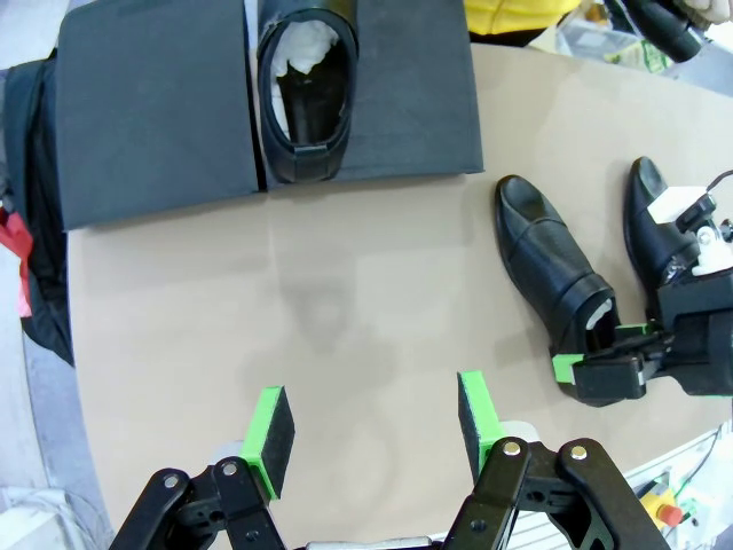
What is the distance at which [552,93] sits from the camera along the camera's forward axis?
483 mm

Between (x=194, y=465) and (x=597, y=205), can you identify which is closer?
(x=194, y=465)

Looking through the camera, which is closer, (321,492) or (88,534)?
(321,492)

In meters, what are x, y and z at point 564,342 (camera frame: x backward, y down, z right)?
(-0.387, 0.061, 0.195)

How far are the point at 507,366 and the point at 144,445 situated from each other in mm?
416

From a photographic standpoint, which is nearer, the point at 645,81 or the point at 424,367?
the point at 424,367

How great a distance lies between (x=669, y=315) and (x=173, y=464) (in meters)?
0.490

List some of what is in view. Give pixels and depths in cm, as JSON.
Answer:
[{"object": "low black stand", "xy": [149, 114], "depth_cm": 33.9}]

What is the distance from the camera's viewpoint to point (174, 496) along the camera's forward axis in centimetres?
8.7

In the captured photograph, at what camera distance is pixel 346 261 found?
433 mm

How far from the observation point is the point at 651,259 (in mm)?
441

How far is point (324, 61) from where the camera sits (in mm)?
333

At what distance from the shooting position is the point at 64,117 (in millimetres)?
322

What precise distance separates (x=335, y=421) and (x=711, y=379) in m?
0.349

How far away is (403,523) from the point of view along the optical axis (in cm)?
41.4

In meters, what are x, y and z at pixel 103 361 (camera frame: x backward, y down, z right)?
(-0.391, 0.088, -0.297)

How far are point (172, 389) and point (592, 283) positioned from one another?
0.446 m

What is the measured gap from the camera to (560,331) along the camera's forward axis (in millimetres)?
390
